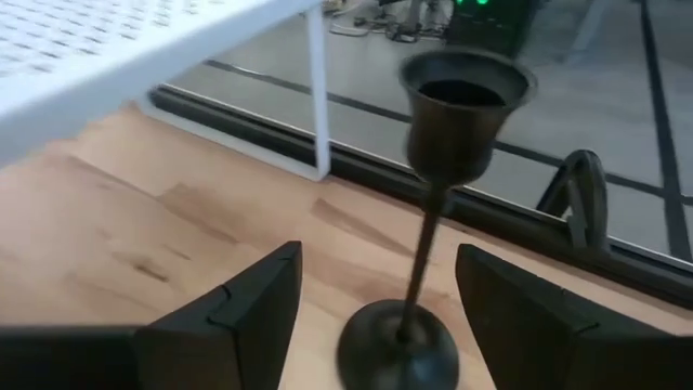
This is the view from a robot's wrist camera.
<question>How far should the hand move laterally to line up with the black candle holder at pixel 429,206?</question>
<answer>17 mm right</answer>
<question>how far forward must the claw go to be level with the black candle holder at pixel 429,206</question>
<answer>about 13 mm</answer>
